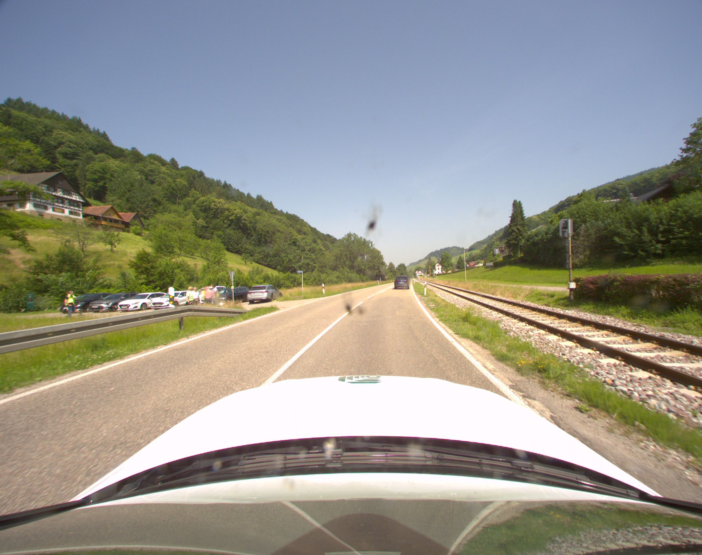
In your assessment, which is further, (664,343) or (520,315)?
(520,315)

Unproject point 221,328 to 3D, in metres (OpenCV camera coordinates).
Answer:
(-4.29, 1.65, 8.42)

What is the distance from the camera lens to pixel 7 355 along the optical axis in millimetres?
4003

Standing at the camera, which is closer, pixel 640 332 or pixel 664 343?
pixel 664 343

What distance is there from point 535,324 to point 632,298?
17.4ft

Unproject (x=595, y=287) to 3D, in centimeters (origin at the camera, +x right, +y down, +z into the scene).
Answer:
(1073, 50, 1177)

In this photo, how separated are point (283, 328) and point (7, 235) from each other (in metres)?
43.4

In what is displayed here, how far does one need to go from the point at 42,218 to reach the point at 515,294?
116 meters

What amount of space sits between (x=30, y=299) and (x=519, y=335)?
37255 millimetres

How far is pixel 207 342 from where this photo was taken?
6544 millimetres

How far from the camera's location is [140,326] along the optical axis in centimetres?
620

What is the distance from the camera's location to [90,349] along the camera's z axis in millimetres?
7643

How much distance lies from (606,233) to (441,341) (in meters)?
53.0

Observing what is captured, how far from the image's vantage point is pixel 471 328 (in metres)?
7.50

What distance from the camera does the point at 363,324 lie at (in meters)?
8.92

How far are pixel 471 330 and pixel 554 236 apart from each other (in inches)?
2355

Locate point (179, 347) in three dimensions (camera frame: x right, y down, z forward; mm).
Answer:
(-4034, 1623, 6010)

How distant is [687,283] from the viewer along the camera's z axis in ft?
25.7

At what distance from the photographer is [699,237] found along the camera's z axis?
1319 inches

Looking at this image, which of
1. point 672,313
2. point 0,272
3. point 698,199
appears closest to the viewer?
point 672,313

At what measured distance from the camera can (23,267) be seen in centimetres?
4217

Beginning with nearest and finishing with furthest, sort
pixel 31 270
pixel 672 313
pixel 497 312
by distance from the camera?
pixel 672 313 < pixel 497 312 < pixel 31 270

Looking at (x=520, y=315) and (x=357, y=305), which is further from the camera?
(x=357, y=305)
